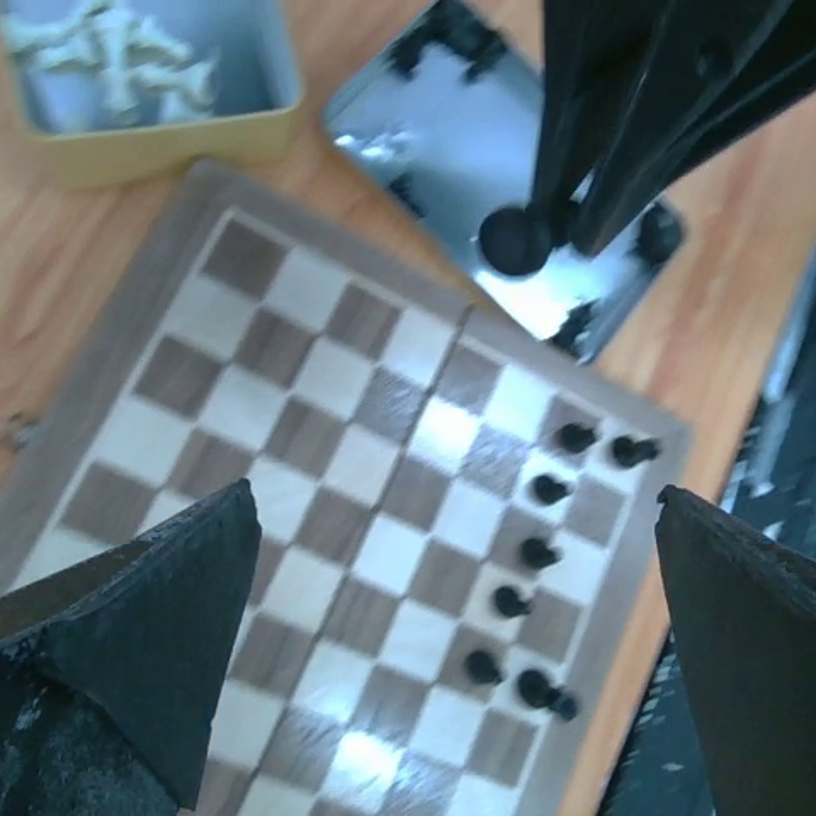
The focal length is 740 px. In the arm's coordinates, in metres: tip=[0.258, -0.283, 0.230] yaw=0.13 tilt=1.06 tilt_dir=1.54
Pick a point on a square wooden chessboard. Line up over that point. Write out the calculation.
Square wooden chessboard: pixel (288, 366)
Going straight down, the gripper lands at: (340, 513)
Gap right in the image ≈ -0.026 m
Gap up in the image ≈ 0.066 m
Image right, in the arm's axes = (cos(yaw), sin(yaw)) = (cos(0.13), sin(0.13)) = (0.992, 0.130)
Image up, in the arm's axes = (-sin(yaw), cos(yaw)) = (-0.130, 0.992)
Move = gap right × image right + gap up × image up = -0.026 × (0.992, 0.130) + 0.066 × (-0.130, 0.992) = (-0.034, 0.062) m
Goal = tip + move = (0.258, -0.283) + (-0.034, 0.062) = (0.224, -0.221) m
Length of the move = √((-0.034)² + 0.062²) = 0.071 m
Lined up before the move (within 0.02 m)? 0.071 ≥ 0.02, so no
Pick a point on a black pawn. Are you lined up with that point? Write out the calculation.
Black pawn: pixel (512, 604)
Going straight down, the gripper lands at: (340, 513)
Gap right in the image ≈ 0.083 m
Gap up in the image ≈ -0.042 m
Image right, in the arm's axes = (cos(yaw), sin(yaw)) = (cos(0.13), sin(0.13)) = (0.992, 0.130)
Image up, in the arm's axes = (-sin(yaw), cos(yaw)) = (-0.130, 0.992)
Move = gap right × image right + gap up × image up = 0.083 × (0.992, 0.130) + (-0.042) × (-0.130, 0.992) = (0.088, -0.031) m
Goal = tip + move = (0.258, -0.283) + (0.088, -0.031) = (0.346, -0.314) m
Length of the move = √(0.088² + (-0.031)²) = 0.093 m
Lined up (within 0.02 m)? 0.093 ≥ 0.02, so no
